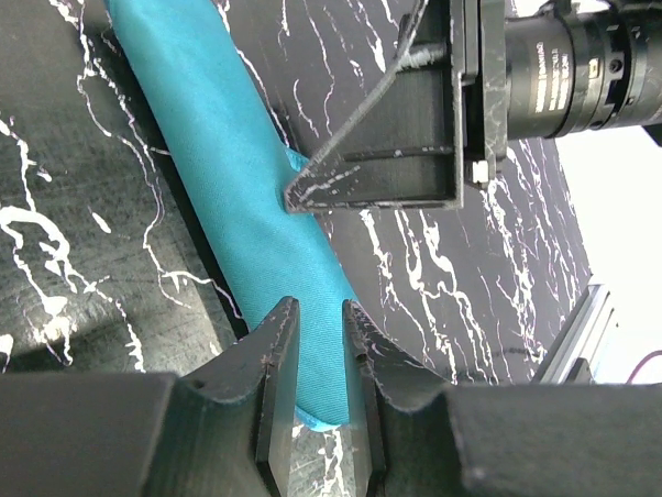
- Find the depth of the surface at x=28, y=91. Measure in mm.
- Its depth is about 177 millimeters.
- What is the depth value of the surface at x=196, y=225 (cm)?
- 22 centimeters, roughly.
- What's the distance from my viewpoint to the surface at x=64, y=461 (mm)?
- Around 29 millimeters.
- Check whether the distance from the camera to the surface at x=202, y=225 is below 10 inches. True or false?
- True
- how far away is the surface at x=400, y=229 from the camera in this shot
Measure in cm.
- Roughly 34 centimeters.
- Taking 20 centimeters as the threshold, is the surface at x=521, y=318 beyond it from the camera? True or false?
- True
